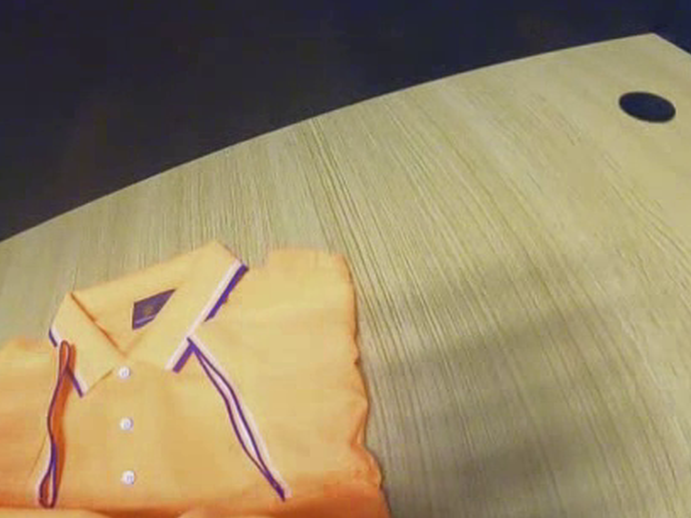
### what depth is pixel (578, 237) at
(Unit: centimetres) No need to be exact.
35 centimetres.

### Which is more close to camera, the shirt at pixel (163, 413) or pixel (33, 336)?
The shirt at pixel (163, 413).

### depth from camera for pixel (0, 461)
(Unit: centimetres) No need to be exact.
30 centimetres.

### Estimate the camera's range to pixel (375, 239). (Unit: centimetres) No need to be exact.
39 centimetres.

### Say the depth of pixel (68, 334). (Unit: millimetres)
379 millimetres.

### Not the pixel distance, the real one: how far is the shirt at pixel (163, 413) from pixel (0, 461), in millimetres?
133 millimetres.

